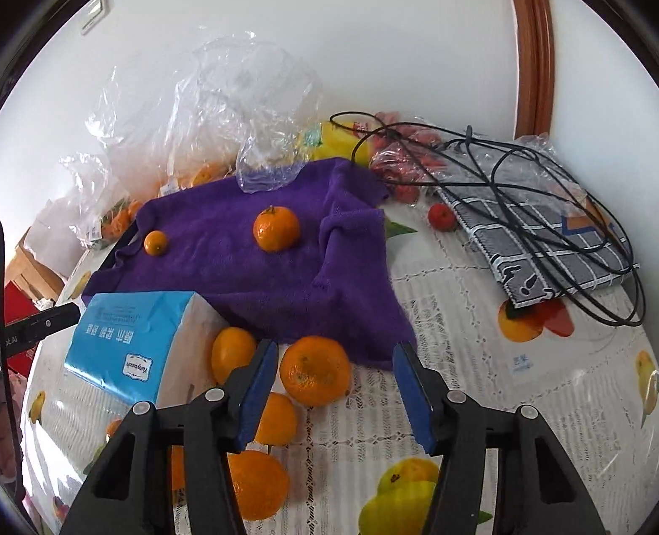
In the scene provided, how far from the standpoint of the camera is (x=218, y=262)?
0.831 feet

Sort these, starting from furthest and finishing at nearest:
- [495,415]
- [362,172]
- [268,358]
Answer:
[362,172]
[268,358]
[495,415]

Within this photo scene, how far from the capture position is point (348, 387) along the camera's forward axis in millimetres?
154

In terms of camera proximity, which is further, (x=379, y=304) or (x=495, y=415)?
(x=379, y=304)

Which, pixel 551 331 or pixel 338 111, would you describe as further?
pixel 338 111

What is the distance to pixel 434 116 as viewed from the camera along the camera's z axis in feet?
1.280

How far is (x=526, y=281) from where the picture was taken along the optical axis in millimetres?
157

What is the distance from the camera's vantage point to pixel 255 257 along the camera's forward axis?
247 millimetres

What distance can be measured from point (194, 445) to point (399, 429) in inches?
4.82

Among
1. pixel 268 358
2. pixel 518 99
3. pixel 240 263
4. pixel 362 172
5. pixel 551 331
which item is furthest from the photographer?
pixel 518 99

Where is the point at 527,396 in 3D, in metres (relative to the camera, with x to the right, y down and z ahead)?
(0.131, 0.084, 0.117)

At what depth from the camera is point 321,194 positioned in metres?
0.298

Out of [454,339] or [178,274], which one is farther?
[178,274]

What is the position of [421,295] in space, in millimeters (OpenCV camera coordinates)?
(71, 21, 191)

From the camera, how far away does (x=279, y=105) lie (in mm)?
225

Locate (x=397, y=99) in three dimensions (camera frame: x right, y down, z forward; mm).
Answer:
(116, -296, 373)

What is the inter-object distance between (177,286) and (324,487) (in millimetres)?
232

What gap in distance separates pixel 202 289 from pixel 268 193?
158 millimetres

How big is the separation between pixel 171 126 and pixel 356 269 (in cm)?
31.7

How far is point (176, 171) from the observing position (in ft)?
1.071

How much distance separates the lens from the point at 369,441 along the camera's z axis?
0.127 meters

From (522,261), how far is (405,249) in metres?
0.106

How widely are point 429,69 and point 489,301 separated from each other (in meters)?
0.405
